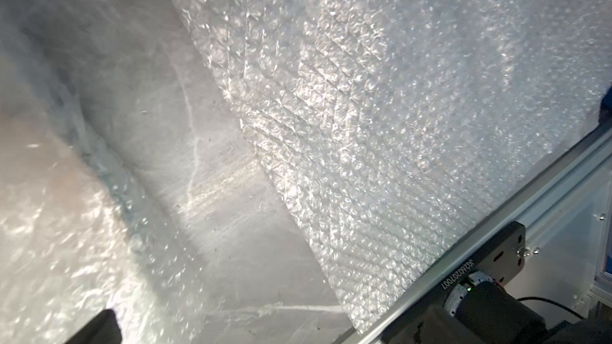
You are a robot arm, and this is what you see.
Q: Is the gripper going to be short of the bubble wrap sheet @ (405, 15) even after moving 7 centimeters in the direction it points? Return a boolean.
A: true
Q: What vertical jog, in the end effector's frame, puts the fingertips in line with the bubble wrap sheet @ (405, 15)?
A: Up 7.0 centimeters.
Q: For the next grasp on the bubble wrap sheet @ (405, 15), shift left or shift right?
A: Right.
